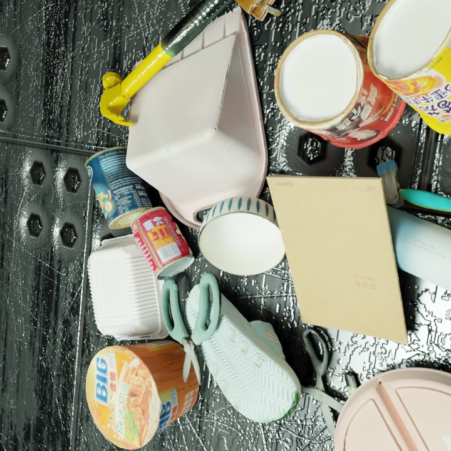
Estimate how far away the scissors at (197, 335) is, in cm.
82.6
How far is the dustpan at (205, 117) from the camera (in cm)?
84.7
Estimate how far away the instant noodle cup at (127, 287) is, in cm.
92.3
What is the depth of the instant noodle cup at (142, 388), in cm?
87.0
